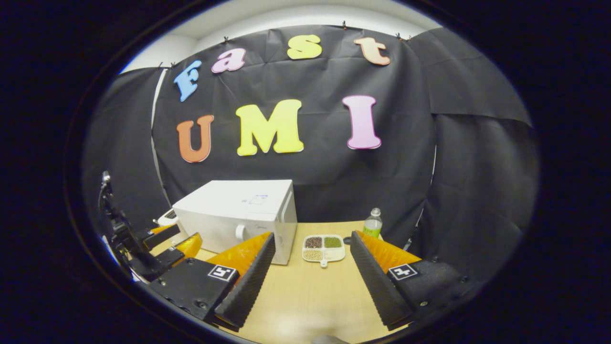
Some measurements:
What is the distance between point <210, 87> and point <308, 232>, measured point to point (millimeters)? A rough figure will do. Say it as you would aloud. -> One thousand twenty-two millimetres.
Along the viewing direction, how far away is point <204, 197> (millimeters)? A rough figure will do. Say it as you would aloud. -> Four hundred seventy-two millimetres.
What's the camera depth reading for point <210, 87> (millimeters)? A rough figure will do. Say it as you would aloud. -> Five hundred eighty-three millimetres.
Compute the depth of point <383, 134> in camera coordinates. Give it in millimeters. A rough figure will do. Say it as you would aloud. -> Six hundred forty-five millimetres.
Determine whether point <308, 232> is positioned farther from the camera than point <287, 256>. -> Yep.
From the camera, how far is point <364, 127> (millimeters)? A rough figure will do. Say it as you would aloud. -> Six hundred forty-seven millimetres.
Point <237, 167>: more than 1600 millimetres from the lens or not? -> Nope.
